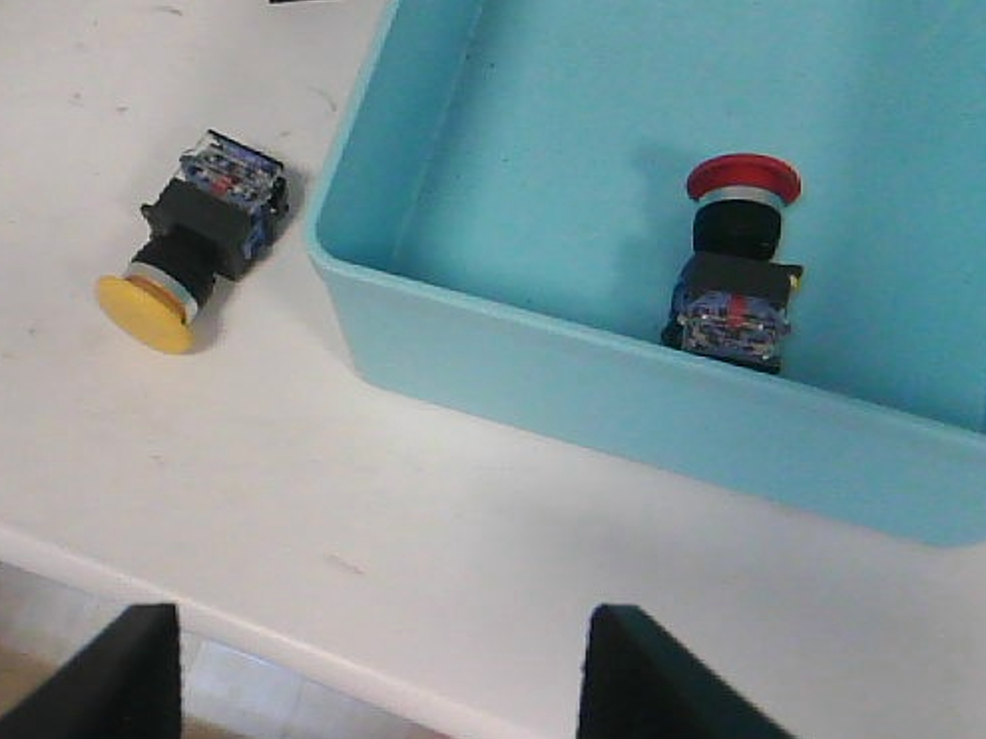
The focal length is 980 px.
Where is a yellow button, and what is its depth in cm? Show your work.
Location: (140, 307)
Opposite edges: (101, 281), (192, 342)
Span in pixels = sqrt((192 - 101)^2 + (342 - 281)^2) = 110 px
Physical span ≈ 3.7 cm
Distance from the camera = focal length * physical span / span in pixels = 980 * 3.7 / 110 = 33.0 cm
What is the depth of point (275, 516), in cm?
34.6
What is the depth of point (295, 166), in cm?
39.3
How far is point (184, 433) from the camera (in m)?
0.36
